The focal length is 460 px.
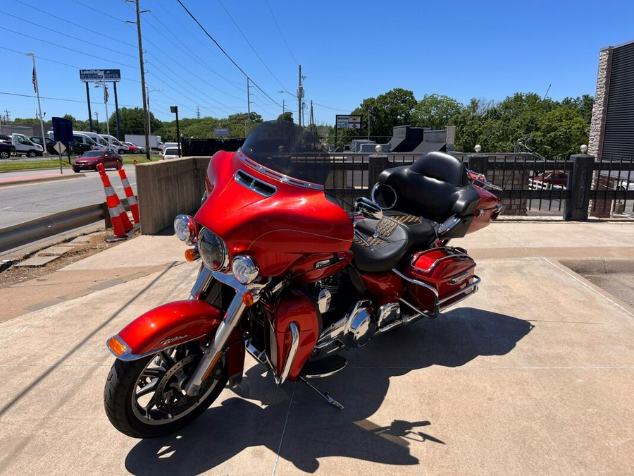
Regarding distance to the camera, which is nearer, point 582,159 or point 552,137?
point 582,159

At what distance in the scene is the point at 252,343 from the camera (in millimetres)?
2906

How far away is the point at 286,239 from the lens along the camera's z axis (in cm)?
247

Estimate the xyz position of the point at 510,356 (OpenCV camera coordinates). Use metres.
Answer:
(1.60, 0.98, 3.78)

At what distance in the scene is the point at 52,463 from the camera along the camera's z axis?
256 centimetres

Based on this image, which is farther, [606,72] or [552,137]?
[552,137]

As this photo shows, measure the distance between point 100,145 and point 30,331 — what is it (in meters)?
42.6

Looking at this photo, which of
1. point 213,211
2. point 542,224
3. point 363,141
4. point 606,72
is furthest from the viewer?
point 363,141

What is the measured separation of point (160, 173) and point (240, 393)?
5.89 metres

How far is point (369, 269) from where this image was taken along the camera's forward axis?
10.9 feet

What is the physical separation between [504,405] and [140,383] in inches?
93.6

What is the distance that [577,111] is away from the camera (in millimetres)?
60031

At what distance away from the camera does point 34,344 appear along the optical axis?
3.91 metres

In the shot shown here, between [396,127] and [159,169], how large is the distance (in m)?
19.4

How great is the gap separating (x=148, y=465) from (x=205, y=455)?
31 centimetres

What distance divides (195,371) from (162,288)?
277 cm

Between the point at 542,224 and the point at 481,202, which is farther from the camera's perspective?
the point at 542,224

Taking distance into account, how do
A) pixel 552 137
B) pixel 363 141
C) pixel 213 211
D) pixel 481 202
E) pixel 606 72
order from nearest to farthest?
pixel 213 211, pixel 481 202, pixel 606 72, pixel 363 141, pixel 552 137

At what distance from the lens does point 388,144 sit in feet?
85.4

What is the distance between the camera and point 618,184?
9.05 metres

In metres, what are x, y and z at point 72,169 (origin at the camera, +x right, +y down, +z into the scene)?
(-14.92, -4.16, 27.84)

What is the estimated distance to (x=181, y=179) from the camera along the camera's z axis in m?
9.34

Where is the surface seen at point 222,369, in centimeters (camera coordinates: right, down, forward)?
(-60, 83, 290)
